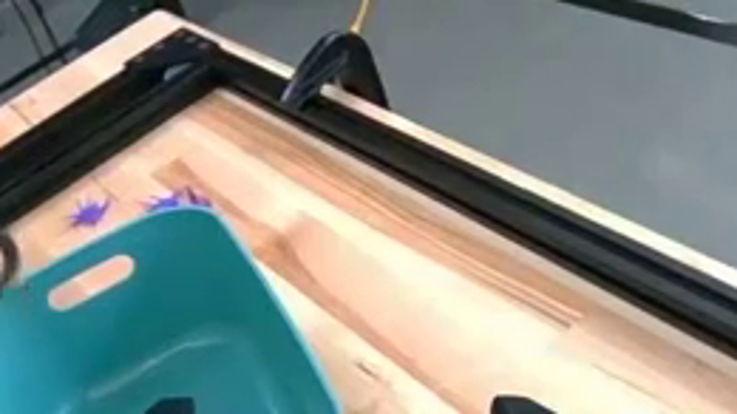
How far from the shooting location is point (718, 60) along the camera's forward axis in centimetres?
202.6

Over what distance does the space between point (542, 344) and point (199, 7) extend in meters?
2.69

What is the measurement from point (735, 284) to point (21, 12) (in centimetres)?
331.2

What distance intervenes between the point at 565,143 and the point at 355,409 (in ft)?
5.21

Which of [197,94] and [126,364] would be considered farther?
[197,94]

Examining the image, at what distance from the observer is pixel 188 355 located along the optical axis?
1.581ft

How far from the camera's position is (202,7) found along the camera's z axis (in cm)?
294.6

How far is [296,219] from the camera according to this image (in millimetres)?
559

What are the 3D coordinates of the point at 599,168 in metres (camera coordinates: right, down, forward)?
(0.445, -0.072, 1.859)

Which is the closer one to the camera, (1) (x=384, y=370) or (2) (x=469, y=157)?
(1) (x=384, y=370)

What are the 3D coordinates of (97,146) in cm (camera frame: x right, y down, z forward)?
(-20.3, -4.6, 67.1)

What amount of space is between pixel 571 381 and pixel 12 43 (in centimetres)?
309.0

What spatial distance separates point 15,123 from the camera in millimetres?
761

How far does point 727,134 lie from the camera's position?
1.84 m

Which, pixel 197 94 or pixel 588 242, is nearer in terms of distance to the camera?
pixel 588 242

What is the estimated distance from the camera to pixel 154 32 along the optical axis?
33.03 inches

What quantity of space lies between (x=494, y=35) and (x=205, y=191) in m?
1.83

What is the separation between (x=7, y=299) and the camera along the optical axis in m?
0.44

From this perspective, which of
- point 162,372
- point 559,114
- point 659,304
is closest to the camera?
point 659,304

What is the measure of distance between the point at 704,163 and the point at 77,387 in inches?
60.83

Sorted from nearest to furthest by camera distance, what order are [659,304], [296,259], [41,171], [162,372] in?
[659,304] < [162,372] < [296,259] < [41,171]

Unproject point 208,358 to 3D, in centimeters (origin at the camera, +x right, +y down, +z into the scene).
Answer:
(-8.6, 8.1, 47.7)

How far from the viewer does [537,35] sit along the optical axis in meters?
2.29
